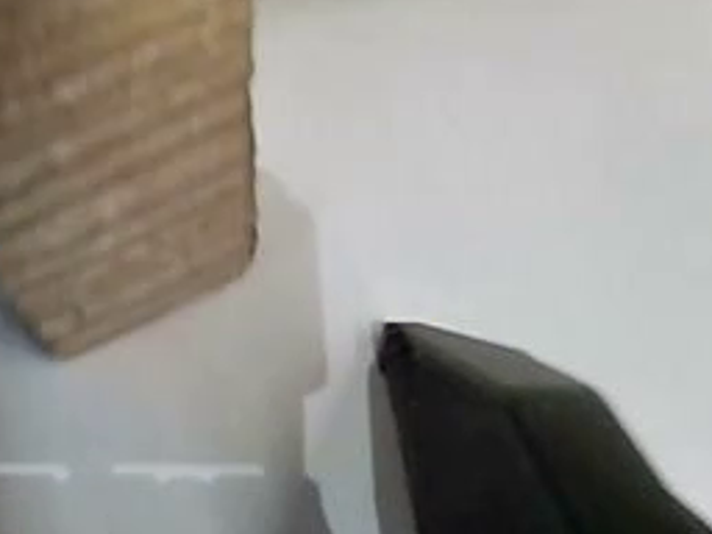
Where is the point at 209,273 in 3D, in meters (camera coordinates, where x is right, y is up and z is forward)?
(-0.017, -0.001, 0.099)

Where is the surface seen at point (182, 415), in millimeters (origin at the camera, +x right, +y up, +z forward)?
(-21, -18, 102)

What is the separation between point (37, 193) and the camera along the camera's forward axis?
0.07 m

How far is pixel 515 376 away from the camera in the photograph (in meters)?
0.08

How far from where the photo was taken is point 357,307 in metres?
0.11

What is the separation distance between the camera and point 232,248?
0.315 feet

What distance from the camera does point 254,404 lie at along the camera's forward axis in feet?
0.34

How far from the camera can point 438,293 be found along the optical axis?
0.11 meters

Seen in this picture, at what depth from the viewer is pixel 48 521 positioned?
9.4 cm

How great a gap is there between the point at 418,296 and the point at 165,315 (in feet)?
0.11

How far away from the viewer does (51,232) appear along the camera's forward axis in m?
0.08

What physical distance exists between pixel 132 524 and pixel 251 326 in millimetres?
29

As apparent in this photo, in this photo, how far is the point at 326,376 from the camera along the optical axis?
107 millimetres

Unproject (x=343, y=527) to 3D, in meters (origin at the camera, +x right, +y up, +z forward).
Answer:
(-0.002, -0.031, 0.100)

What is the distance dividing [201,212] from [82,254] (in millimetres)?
13
